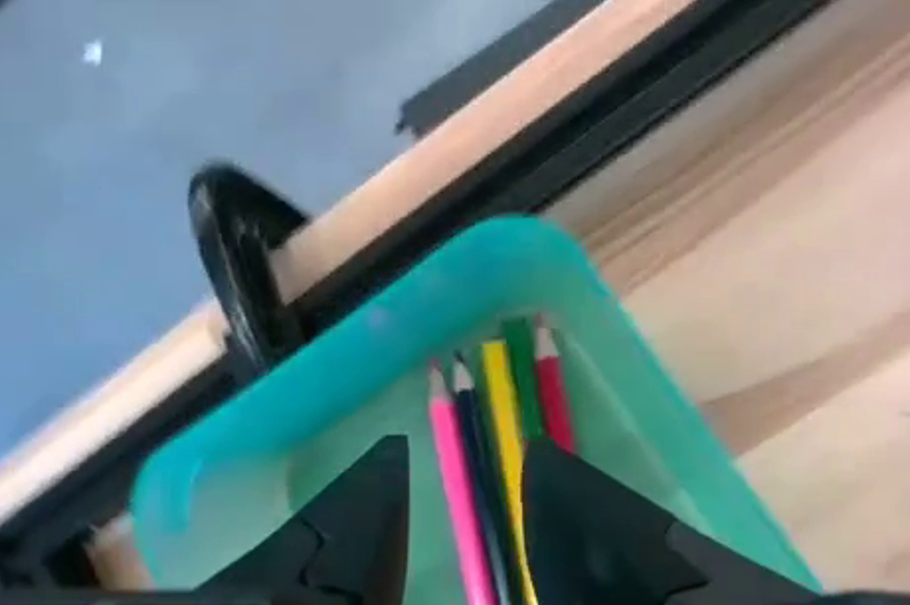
How far does the translucent green bin at (370, 372) lie from the point of view of this shot in mm? Number only.
196
With respect to the gripper, is the translucent green bin at (370, 372) located on the left or on the right?
left
